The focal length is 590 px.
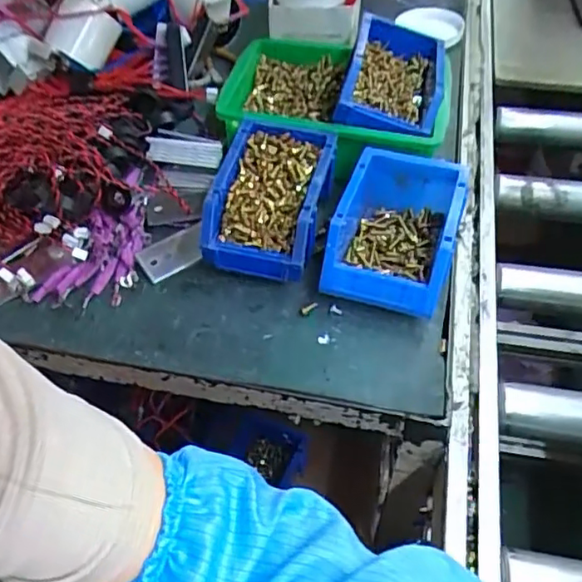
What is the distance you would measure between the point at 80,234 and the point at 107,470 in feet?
1.282

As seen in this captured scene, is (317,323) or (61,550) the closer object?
(61,550)

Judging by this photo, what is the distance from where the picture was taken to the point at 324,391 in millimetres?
500

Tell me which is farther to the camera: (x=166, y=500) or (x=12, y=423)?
(x=166, y=500)

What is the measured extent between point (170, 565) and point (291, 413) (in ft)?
0.858

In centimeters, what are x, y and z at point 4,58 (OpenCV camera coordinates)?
(-35.8, -29.0, 73.3)

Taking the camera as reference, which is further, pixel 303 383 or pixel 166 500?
pixel 303 383

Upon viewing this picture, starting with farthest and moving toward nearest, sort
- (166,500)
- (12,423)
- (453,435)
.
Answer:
1. (453,435)
2. (166,500)
3. (12,423)

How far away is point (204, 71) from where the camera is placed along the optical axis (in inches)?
30.86

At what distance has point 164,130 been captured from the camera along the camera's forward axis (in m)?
0.681

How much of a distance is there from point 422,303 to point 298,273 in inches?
4.64

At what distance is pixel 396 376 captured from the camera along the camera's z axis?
1.657 ft

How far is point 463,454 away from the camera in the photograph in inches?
19.20

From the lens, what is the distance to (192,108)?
72.4 cm

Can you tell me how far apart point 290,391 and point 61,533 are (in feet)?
0.911

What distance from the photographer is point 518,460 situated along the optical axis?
3.810 feet

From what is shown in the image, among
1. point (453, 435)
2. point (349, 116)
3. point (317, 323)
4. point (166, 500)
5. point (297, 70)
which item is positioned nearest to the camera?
point (166, 500)

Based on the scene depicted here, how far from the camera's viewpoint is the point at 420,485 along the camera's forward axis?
539 mm

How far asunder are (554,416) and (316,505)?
1.009 feet

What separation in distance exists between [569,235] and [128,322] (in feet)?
1.898

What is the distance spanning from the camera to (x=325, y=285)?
0.540 m

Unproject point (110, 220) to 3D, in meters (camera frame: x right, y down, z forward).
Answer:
(-0.186, -0.072, 0.606)

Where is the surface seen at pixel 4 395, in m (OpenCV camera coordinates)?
(-0.110, 0.040, 0.226)
